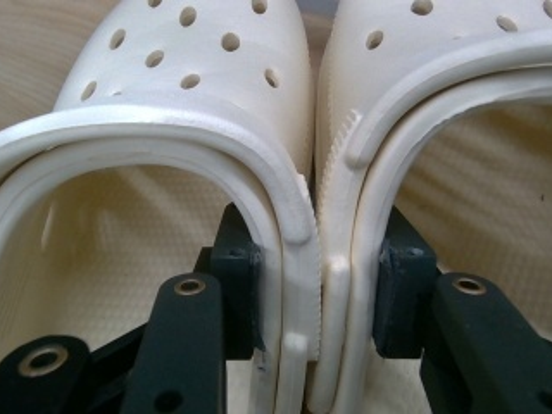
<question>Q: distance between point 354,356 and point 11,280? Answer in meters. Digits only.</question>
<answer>0.087</answer>
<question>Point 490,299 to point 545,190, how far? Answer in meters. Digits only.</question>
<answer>0.118</answer>
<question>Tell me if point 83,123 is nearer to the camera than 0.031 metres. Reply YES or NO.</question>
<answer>NO</answer>
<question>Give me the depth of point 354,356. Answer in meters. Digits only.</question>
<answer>0.085</answer>
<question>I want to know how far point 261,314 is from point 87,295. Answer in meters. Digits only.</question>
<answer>0.117</answer>
